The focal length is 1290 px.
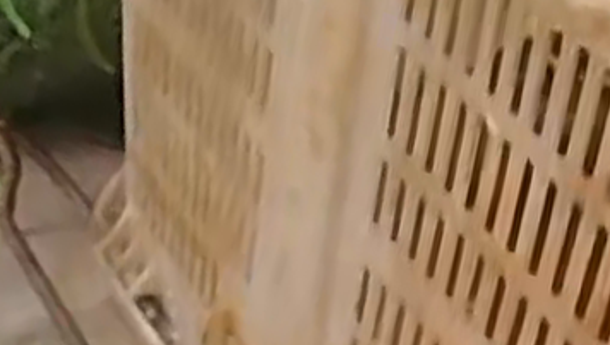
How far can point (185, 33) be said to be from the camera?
22.59 inches

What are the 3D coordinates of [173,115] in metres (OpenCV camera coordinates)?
(-0.063, -0.027, 0.616)

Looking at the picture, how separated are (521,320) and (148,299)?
0.333 m

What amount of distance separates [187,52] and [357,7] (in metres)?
0.153

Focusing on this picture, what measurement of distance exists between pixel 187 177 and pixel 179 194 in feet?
0.057

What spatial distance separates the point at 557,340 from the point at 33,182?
428 millimetres

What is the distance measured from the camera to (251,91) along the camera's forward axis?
1.743 ft

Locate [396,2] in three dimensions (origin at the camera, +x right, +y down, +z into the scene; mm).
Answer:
(30, -56, 426)

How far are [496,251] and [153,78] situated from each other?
256mm

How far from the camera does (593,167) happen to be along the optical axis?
0.368 meters

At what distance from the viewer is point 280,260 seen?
544 millimetres

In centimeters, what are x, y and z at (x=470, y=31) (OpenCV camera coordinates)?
(5.1, -4.3, 39.7)

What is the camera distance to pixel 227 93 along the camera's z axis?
1.810ft

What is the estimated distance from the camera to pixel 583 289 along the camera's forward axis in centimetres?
39.1

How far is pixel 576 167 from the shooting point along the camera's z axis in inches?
14.78

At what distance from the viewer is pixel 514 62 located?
0.383 meters

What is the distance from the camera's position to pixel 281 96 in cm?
50.7
